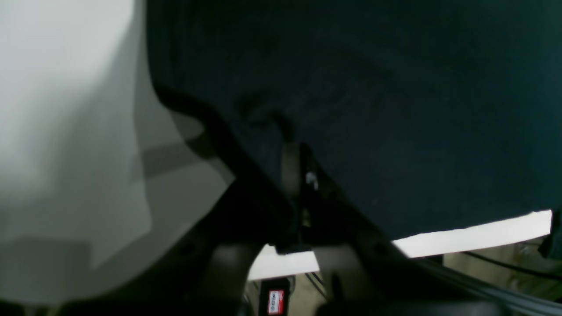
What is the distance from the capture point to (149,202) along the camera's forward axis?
4.70 inches

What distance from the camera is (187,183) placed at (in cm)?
12.5

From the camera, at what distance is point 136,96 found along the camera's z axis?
11.2 centimetres

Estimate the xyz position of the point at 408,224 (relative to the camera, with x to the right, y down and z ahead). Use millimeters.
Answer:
(82, 42, 159)

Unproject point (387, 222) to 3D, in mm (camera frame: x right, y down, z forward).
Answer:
(66, 40, 155)

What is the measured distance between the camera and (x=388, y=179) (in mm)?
152

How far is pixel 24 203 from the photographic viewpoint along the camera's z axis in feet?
0.333

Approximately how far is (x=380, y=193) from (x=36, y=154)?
176 millimetres

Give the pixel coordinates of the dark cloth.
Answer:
(373, 101)

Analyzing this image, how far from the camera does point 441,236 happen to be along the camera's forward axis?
0.169 meters

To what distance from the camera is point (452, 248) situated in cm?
17.6

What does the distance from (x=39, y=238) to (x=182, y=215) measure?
60mm

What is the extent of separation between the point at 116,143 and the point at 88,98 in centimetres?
2.2

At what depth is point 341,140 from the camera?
139mm

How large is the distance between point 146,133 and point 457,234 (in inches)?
8.43
